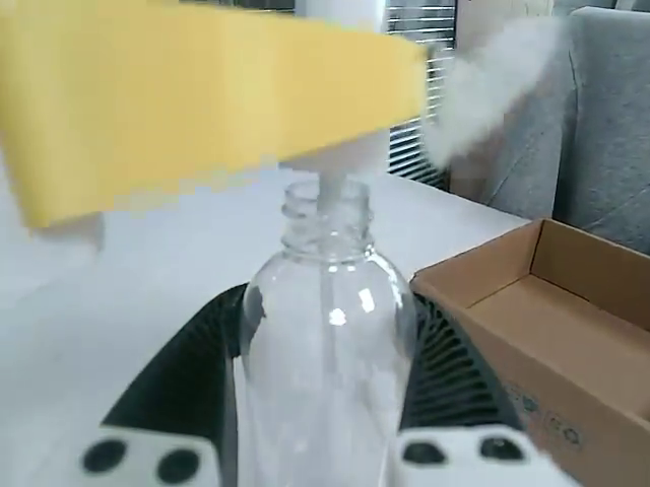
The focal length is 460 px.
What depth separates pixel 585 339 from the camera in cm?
35.3

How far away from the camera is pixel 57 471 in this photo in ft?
0.224

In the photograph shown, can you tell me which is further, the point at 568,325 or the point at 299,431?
the point at 568,325

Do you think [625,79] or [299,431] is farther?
[625,79]

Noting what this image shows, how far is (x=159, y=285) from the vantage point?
36.7 cm

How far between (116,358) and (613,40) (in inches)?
19.36

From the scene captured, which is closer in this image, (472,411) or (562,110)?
(472,411)

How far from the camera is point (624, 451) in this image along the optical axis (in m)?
0.232

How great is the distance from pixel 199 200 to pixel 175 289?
0.177m

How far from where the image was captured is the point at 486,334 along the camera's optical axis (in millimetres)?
287

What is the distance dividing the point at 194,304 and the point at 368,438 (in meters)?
0.251

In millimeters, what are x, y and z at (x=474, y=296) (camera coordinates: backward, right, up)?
(-387, 119, -45)

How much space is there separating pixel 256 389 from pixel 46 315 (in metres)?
0.284

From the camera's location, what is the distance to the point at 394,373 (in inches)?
4.71

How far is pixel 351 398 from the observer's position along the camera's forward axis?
0.116 meters

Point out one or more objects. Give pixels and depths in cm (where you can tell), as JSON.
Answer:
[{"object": "box", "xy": [549, 304], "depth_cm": 39.1}, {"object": "upright clear bottle", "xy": [325, 335]}]

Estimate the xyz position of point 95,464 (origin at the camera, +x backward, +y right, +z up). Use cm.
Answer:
(-7.0, -3.6, -3.4)

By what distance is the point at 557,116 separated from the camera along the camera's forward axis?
0.470 meters
